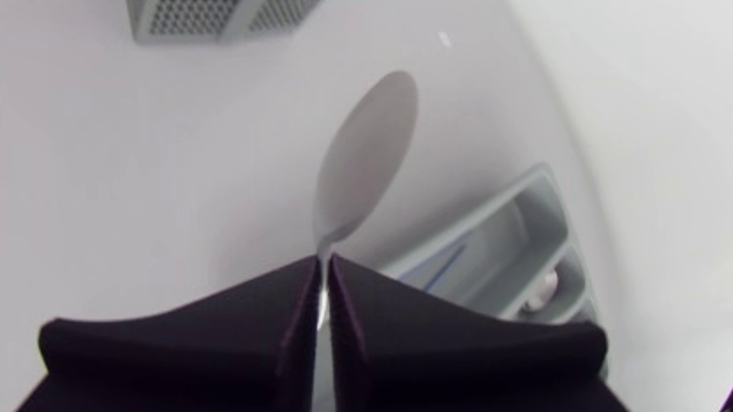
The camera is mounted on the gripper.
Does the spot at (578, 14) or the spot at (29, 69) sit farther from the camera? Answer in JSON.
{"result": "spot at (578, 14)"}
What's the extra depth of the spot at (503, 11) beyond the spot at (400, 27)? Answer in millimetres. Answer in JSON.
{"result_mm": 204}
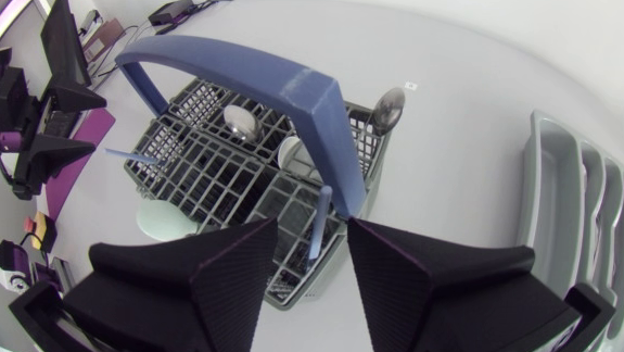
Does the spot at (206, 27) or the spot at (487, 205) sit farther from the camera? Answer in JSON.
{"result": "spot at (206, 27)"}
